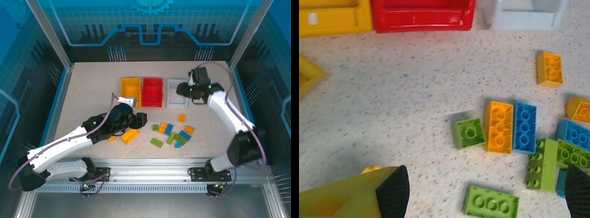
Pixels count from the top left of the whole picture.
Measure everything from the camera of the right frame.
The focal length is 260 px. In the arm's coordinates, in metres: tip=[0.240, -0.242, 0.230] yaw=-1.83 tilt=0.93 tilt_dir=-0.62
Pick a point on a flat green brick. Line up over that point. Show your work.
Flat green brick: at (491, 203)
Spot straight below the gripper: (402, 185)
Offset right in the picture: about 0.100 m
Offset up in the picture: about -0.019 m
Picture right, in the arm's axes = (cos(yaw), sin(yaw)) = (cos(-1.83), sin(-1.83)) = (-0.256, -0.967)
Picture up, in the arm's axes = (-sin(yaw), cos(yaw)) = (0.967, -0.256)
Move = offset right * picture right + offset up * picture up = 0.100 * (-0.256, -0.967) + (-0.019) * (0.967, -0.256) = (-0.044, -0.092) m
Target = tip + move = (0.240, -0.242) + (-0.044, -0.092) = (0.196, -0.334) m
Length of the move = sqrt((-0.044)^2 + (-0.092)^2) = 0.102 m
Already lined up (within 0.02 m)? 0.102 >= 0.02, so no
